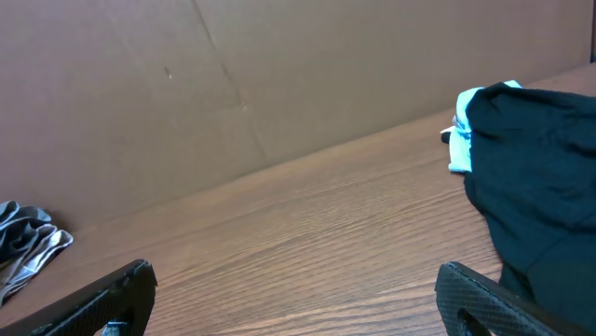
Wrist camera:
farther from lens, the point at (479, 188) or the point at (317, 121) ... The point at (317, 121).
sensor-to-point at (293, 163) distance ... 623mm.
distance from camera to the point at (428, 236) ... 332mm.
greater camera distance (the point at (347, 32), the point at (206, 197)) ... The point at (206, 197).
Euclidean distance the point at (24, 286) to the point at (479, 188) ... 776mm.
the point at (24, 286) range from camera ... 562mm.
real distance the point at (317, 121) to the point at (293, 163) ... 98mm.
